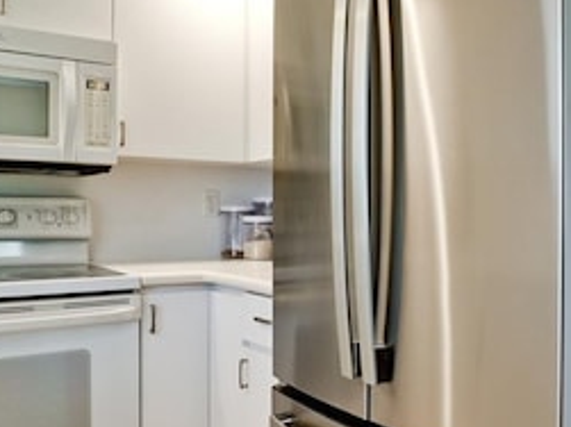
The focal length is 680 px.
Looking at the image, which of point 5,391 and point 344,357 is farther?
point 5,391

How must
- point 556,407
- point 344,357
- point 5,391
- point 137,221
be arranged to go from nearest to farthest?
1. point 556,407
2. point 344,357
3. point 5,391
4. point 137,221

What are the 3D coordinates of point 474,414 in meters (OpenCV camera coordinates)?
(0.30, 0.32, 1.05)

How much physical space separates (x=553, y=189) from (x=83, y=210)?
208 cm

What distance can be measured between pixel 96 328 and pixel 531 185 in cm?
155

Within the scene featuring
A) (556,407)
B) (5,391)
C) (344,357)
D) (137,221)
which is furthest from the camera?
(137,221)

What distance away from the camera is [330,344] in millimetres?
1369

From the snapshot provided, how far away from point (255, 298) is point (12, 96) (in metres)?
1.06

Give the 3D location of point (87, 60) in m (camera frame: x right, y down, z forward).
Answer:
(-0.65, -0.52, 2.39)

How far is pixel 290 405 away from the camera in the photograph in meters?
1.54

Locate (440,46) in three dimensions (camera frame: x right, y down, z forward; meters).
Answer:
(0.26, -0.28, 1.09)

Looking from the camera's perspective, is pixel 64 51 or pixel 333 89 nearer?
pixel 333 89

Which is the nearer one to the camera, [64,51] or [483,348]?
[483,348]

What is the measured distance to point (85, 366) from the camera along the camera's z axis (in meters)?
2.15

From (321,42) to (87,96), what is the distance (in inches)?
49.5

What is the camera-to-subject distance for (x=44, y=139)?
7.78 feet

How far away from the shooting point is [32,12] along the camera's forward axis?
238 centimetres

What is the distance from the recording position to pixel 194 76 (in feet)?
8.76

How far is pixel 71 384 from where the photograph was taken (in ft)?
6.99

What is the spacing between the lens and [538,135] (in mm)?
953

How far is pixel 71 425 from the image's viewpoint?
2.13 metres

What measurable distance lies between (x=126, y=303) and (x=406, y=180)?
1.28 meters

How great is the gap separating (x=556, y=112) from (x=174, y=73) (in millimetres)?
1913
